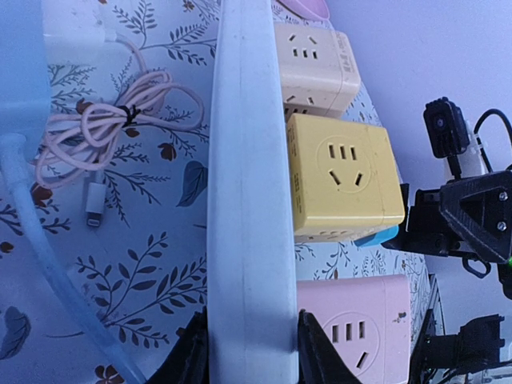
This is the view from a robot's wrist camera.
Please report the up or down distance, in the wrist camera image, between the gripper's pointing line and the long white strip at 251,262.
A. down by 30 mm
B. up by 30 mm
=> B.
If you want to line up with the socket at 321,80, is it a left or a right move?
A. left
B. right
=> B.
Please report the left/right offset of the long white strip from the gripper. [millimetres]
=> Left by 1 mm.
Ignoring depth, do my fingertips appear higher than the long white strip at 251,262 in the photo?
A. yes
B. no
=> B.
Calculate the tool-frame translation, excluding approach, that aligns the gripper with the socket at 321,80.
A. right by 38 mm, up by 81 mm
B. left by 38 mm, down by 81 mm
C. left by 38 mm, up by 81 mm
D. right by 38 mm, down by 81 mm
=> A.
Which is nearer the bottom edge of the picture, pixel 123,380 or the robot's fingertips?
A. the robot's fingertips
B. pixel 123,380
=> B.
